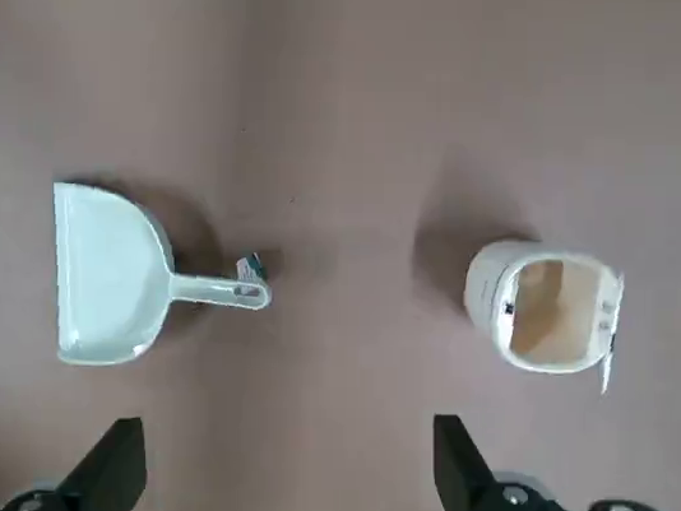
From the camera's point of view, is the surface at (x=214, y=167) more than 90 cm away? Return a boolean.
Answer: false
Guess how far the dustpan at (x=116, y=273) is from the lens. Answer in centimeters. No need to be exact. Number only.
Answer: 63
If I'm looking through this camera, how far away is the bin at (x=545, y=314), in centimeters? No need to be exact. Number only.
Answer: 64
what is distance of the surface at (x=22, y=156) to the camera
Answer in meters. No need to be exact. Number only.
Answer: 0.60
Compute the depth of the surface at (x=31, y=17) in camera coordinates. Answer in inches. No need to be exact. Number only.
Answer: 23
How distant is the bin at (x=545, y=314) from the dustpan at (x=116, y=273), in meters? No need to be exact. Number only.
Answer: 0.55
